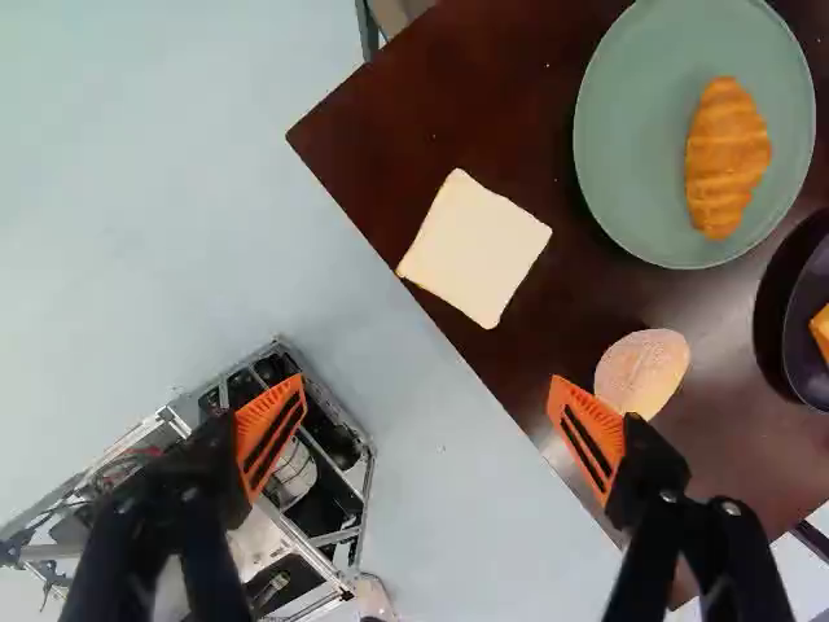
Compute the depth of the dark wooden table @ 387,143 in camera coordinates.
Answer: around 0.287 meters
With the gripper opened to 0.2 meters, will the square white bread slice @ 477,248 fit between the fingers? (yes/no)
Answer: yes
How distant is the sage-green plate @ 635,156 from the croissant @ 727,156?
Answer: around 0.071 meters
